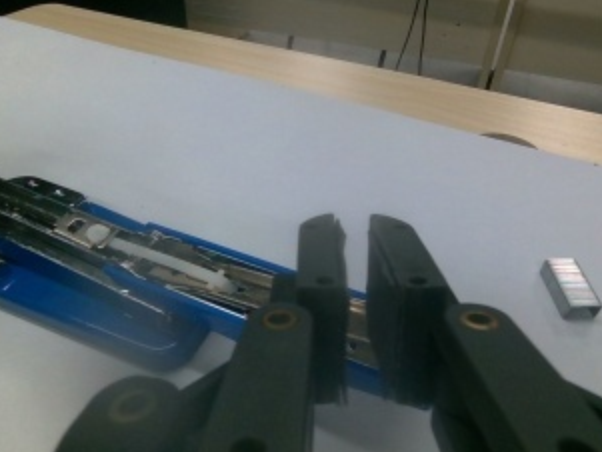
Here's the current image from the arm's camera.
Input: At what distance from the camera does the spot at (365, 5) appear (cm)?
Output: The distance from the camera to the spot at (365, 5) is 125.6 cm.
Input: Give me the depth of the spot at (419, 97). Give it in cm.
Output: The image puts the spot at (419, 97) at a depth of 33.4 cm.
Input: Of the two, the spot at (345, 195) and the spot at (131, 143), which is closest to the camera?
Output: Of the spot at (345, 195) and the spot at (131, 143), the camera is closer to the spot at (345, 195).
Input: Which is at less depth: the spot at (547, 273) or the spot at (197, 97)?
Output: Between the spot at (547, 273) and the spot at (197, 97), the one more in the foreground is the spot at (547, 273).
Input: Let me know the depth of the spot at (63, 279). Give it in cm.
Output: In this image, the depth of the spot at (63, 279) is roughly 16.8 cm.
